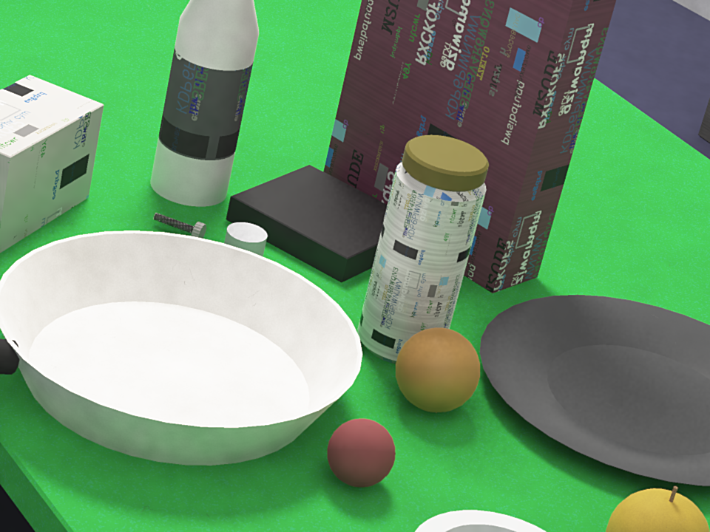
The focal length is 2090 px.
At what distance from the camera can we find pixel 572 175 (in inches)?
70.52

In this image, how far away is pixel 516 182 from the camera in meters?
1.53

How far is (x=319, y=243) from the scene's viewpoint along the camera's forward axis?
1539 mm

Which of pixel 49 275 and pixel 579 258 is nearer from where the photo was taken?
pixel 49 275

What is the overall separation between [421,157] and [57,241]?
0.25 metres

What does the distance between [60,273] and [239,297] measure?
4.98 inches

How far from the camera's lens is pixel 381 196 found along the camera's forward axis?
1.63m

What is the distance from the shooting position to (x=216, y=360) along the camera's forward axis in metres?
1.40

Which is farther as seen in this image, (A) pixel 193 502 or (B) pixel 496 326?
(B) pixel 496 326

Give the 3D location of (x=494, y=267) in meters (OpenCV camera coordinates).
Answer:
(0.104, 0.001, 1.564)

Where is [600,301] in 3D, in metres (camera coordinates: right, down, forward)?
(0.184, 0.027, 1.564)

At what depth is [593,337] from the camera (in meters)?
1.53

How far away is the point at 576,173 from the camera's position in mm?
1797

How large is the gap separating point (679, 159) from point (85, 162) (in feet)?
1.93

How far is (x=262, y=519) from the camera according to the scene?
49.50 inches

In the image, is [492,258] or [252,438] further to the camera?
[492,258]

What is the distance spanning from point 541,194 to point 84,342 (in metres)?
0.38

